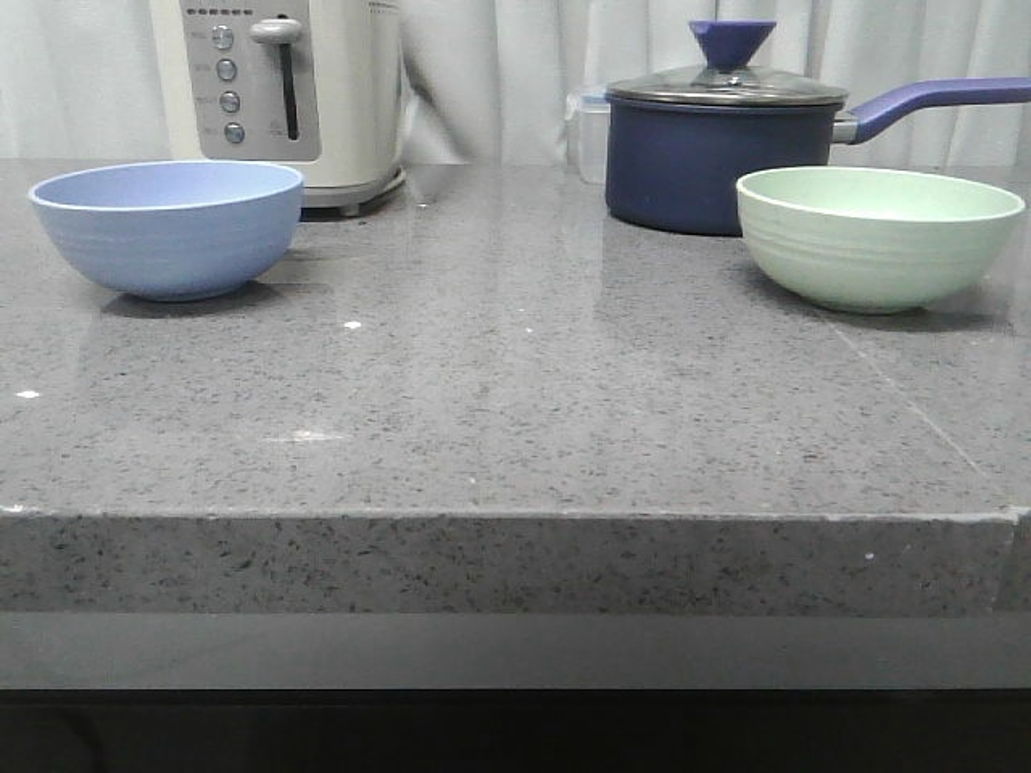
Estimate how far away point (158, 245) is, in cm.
37.3
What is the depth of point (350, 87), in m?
0.555
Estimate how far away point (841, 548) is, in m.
0.247
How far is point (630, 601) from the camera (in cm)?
25.6
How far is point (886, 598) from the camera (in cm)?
25.4
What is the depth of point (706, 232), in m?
0.540
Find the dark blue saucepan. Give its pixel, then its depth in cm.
(682, 144), 52.8 cm
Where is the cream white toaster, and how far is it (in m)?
(308, 87), 0.542 m
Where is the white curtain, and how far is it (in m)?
(488, 81), 0.836 m
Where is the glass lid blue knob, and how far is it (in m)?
(733, 47), 0.554 m
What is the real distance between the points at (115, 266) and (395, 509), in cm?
22.7
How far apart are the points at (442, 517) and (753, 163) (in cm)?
38.2
